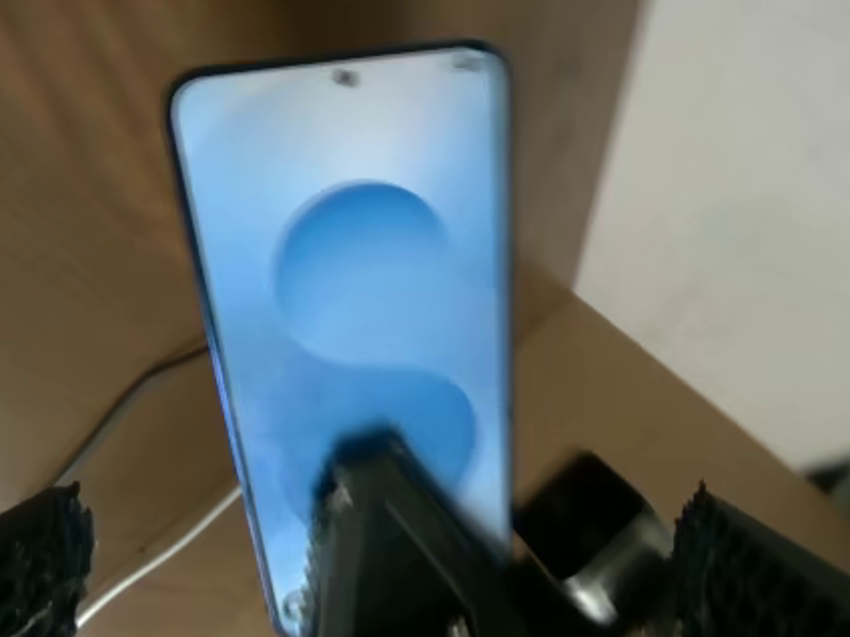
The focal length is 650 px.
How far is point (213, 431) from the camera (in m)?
0.435
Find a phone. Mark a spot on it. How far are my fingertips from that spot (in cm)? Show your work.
Where the fingertips would meet: at (383, 527), depth ≈ 9.5 cm
Phone: at (341, 153), depth ≈ 14.1 cm
Forward = object depth − fingertip depth = 14.1 − 9.5 = 4.6 cm
Right of the fingertips ≈ -0.9 cm
Down from the fingertips ≈ -6.5 cm
Total distance = √(forward² + right² + down²) = √(4.6² + (-0.9)² + (-6.5)²) = 8.0 cm
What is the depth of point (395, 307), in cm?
15.9
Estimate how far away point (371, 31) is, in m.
0.280
